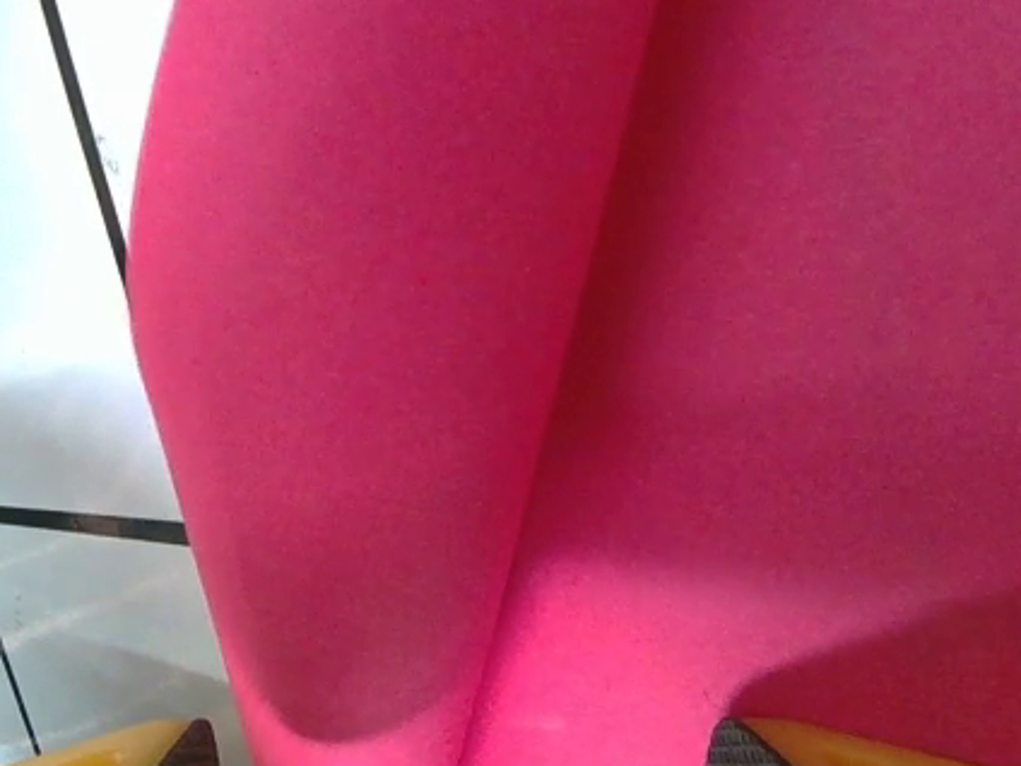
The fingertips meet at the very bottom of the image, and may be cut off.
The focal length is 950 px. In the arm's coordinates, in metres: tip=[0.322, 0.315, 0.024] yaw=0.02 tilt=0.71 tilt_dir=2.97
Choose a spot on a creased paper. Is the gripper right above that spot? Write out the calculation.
Creased paper: pixel (648, 307)
Where the gripper would land: (561, 690)
Error right in the picture ~ 0.009 m
Error up in the picture ~ 0.044 m
Picture right, in the arm's axes = (cos(yaw), sin(yaw)) = (cos(0.02), sin(0.02)) = (1.000, 0.020)
Picture up, in the arm's axes = (-sin(yaw), cos(yaw)) = (-0.020, 1.000)
Move = error right * picture right + error up * picture up = 0.009 * (1.000, 0.020) + 0.044 * (-0.020, 1.000) = (0.008, 0.044) m
Goal = tip + move = (0.322, 0.315) + (0.008, 0.044) = (0.330, 0.359) m
Distance to move = sqrt(0.008**2 + 0.044**2) = 0.045 m
Lined up (within 0.02 m)? 0.045 >= 0.02, so no
